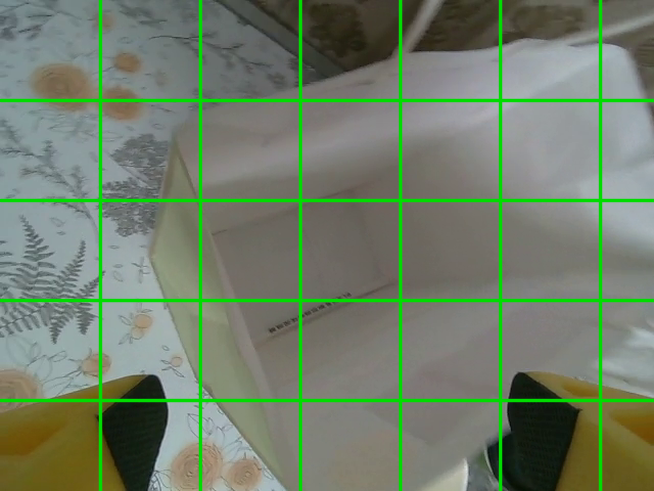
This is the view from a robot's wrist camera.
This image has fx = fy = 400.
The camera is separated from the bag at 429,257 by 358 mm.
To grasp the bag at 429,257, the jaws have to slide right.
